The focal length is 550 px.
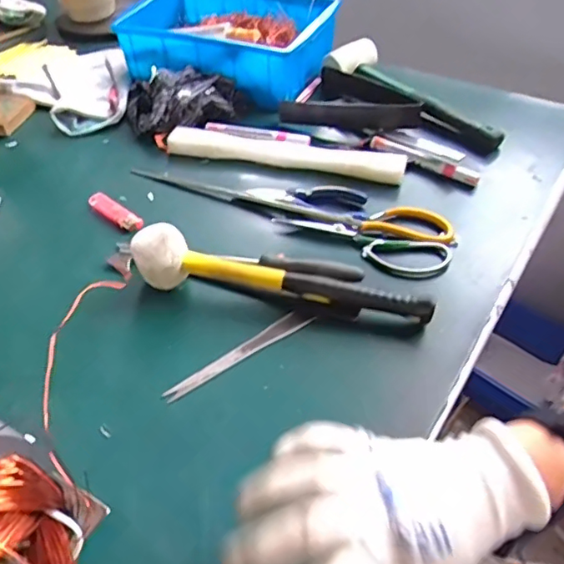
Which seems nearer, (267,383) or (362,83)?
(267,383)

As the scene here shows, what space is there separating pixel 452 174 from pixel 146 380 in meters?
0.445

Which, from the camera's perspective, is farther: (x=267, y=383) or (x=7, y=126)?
(x=7, y=126)

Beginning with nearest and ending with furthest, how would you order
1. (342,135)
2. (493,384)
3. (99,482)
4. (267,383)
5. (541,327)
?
(99,482)
(267,383)
(342,135)
(493,384)
(541,327)

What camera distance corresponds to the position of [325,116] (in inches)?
30.16

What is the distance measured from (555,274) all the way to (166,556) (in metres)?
1.442

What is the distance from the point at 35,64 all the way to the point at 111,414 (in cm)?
68.2

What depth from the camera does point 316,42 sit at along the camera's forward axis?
0.809m

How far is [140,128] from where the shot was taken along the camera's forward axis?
2.455 feet

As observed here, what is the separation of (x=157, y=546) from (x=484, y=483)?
0.747ft

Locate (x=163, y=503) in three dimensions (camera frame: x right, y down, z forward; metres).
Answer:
(-0.089, 0.166, 0.395)

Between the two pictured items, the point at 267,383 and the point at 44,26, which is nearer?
the point at 267,383

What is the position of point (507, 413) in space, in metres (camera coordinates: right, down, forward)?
(0.521, 0.305, 1.268)

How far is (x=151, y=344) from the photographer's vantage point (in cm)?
50.0

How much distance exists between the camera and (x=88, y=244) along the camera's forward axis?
61.5 centimetres

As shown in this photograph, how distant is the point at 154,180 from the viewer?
690 millimetres

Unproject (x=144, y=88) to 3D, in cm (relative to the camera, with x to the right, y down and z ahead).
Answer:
(-19.2, -26.8, 78.2)

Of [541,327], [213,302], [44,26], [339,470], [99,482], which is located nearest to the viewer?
[339,470]

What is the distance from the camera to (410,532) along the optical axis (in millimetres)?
272

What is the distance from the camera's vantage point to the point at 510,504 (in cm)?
29.7

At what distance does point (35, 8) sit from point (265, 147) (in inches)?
25.41

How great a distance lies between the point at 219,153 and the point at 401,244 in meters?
0.271

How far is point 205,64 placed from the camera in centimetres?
80.9
